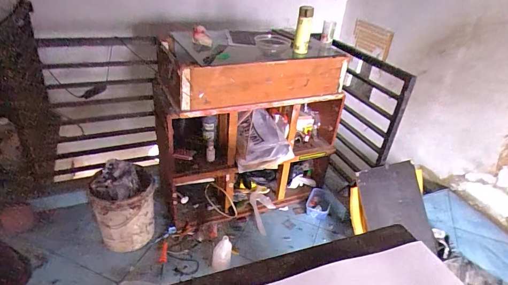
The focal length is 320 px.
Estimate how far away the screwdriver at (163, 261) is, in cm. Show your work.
Edges: (163, 241), (162, 276)
True size parallel to the image plane: about 18.2 cm
Apparent size = sqrt((163 - 162)^2 + (276 - 241)^2) = 35 px
Distance from the camera = focal length * true size / apparent size = 320 * 18.2 / 35 = 166.4 cm
